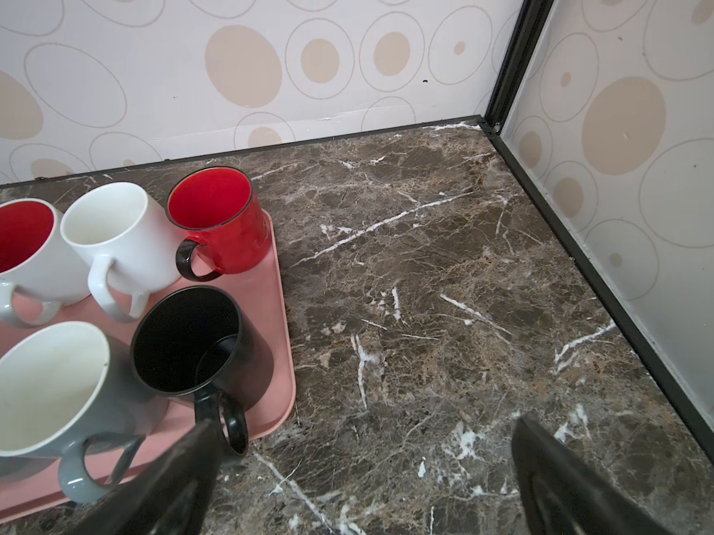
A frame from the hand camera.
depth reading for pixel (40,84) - 41.0 centimetres.
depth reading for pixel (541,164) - 48.7 centimetres.
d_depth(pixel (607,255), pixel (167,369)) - 14.1 centimetres.
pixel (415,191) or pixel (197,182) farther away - Pixel (415,191).
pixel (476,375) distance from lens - 30.1 centimetres.
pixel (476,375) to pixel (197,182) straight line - 35.7 centimetres.
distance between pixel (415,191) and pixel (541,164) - 23.4 centimetres.
